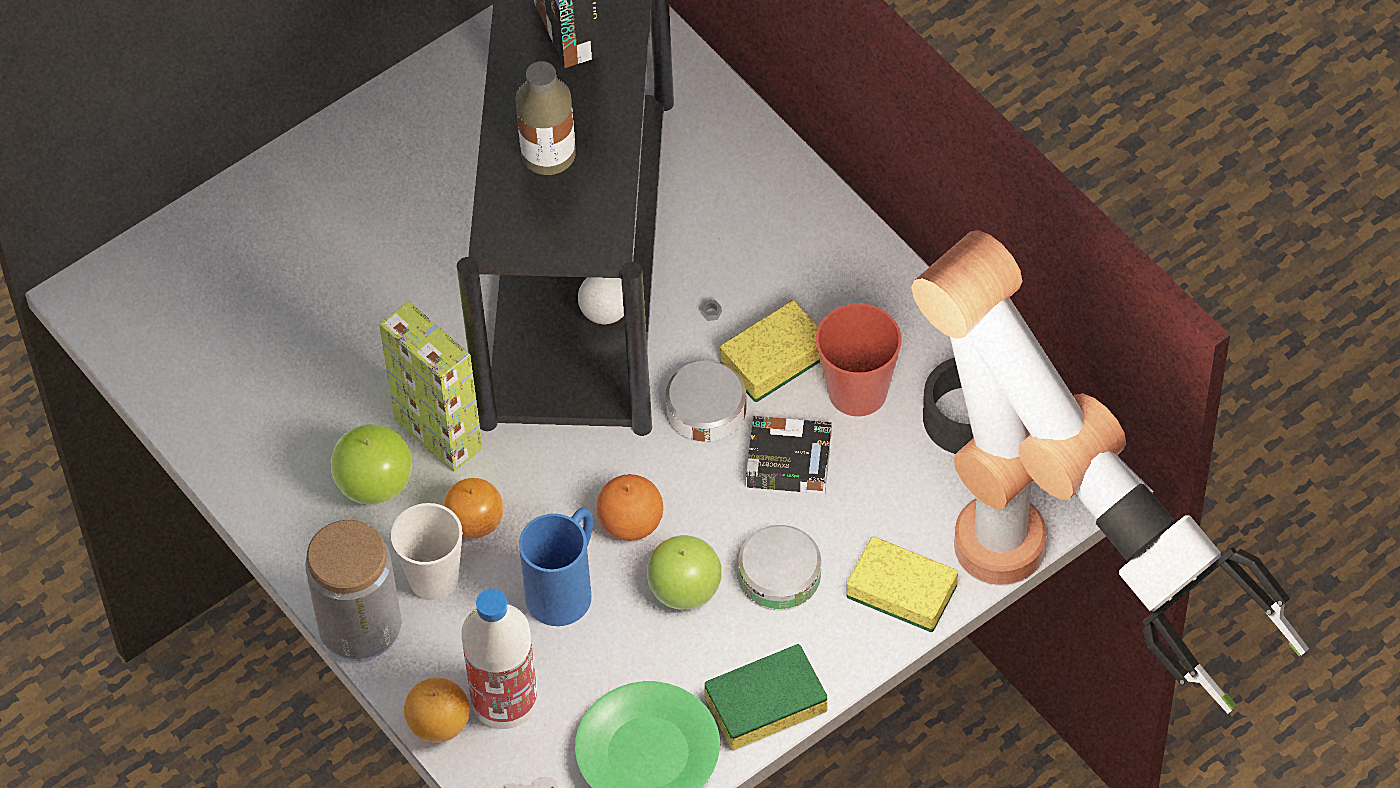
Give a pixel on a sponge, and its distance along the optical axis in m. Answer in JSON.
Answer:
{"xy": [902, 584], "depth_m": 4.094}

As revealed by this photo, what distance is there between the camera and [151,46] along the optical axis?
4195 millimetres

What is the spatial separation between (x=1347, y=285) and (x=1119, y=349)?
1.197 m

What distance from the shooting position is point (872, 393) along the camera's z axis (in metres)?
4.197

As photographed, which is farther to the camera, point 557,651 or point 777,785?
point 777,785

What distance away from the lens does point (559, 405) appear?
13.915ft

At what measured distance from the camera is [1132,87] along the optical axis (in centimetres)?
548.8

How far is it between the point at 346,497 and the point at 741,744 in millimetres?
510

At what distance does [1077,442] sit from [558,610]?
1.886 ft

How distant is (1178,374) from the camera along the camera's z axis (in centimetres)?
410.2

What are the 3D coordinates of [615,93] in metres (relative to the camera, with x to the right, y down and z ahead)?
(-0.087, -0.308, 4.113)

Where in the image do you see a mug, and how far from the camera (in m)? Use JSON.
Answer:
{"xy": [557, 567], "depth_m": 4.142}

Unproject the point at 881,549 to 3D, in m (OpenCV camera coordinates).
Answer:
(0.186, 0.160, 4.117)

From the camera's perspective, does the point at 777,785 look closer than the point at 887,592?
No

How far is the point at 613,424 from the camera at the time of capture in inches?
166.91

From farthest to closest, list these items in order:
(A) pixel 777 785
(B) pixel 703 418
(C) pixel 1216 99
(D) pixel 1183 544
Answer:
(C) pixel 1216 99
(A) pixel 777 785
(B) pixel 703 418
(D) pixel 1183 544

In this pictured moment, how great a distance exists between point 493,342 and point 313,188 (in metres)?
0.299

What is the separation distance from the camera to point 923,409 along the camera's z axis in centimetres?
422.0

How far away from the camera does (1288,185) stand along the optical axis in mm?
5394
